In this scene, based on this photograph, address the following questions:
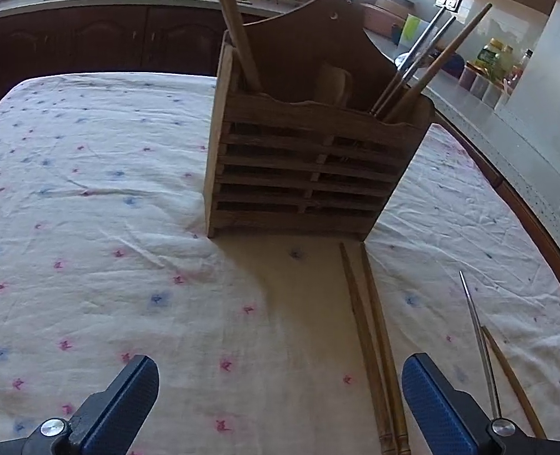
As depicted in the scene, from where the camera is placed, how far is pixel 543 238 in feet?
1.379

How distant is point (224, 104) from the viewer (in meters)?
0.191

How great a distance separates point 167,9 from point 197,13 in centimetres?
10.8

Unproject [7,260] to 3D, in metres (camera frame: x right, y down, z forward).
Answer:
(-0.194, 0.018, 0.187)

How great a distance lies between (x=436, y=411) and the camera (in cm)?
7.8

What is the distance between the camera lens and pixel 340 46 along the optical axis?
23.3cm

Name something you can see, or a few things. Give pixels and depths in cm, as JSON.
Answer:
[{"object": "floral cloth", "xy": [44, 245], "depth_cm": 20.7}, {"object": "metal chopstick", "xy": [480, 341], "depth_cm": 24.7}, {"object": "single wooden chopstick", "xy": [513, 380], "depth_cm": 22.3}]

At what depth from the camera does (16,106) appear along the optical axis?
34.0 cm

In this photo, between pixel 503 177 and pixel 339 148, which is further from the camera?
pixel 503 177

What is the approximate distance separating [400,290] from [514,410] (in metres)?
0.147

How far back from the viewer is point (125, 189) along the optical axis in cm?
27.0

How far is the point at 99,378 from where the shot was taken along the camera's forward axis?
15.6cm

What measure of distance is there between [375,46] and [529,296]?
1.039 feet

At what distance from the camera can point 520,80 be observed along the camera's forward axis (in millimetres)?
747

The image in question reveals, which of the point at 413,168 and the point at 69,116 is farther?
the point at 413,168

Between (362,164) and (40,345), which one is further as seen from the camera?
(362,164)

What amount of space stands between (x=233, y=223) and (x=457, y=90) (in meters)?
0.939

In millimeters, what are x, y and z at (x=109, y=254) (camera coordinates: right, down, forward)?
(-119, 16, 219)
